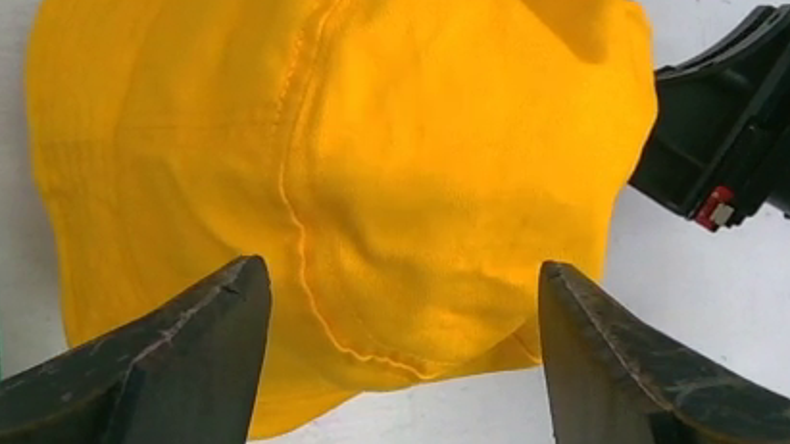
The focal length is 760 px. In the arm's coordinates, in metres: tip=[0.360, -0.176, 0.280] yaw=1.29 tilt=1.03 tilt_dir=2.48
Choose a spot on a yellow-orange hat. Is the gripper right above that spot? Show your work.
Yellow-orange hat: at (371, 79)
Where the gripper would land: (319, 266)
Offset right in the image: about 0.008 m
Offset up in the image: about 0.045 m
Image right, in the arm's axes = (cos(yaw), sin(yaw)) = (cos(1.29), sin(1.29)) = (0.277, 0.961)
Image up, in the arm's axes = (-sin(yaw), cos(yaw)) = (-0.961, 0.277)
Move = offset right * image right + offset up * image up = 0.008 * (0.277, 0.961) + 0.045 * (-0.961, 0.277) = (-0.041, 0.020) m
New position = tip + move = (0.360, -0.176) + (-0.041, 0.020) = (0.319, -0.156) m
Distance to move = sqrt((-0.041)^2 + 0.020^2) = 0.046 m
Lined up (within 0.02 m)? 0.046 >= 0.02, so no
